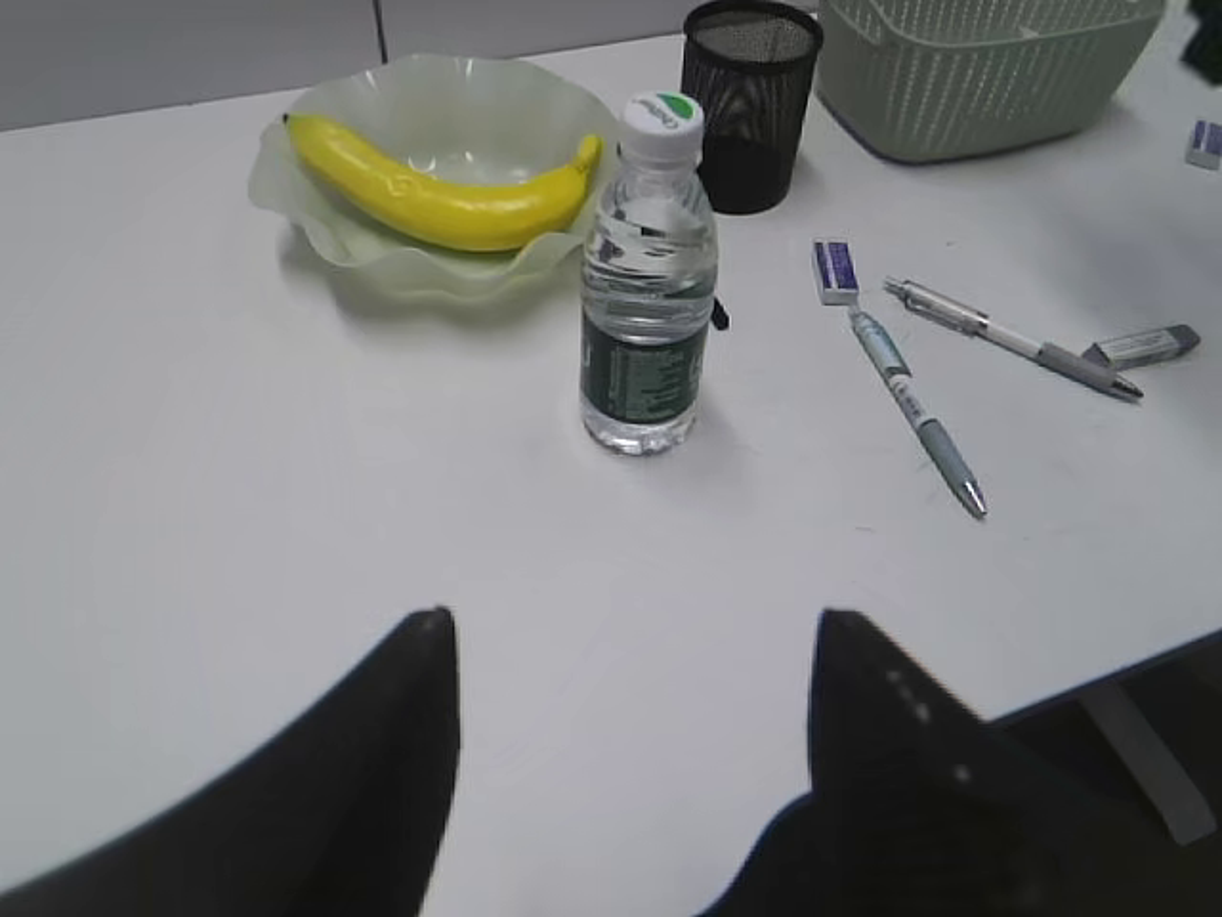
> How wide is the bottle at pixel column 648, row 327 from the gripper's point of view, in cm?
It measures about 6 centimetres.
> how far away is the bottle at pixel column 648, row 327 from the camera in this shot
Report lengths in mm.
386 millimetres, roughly.
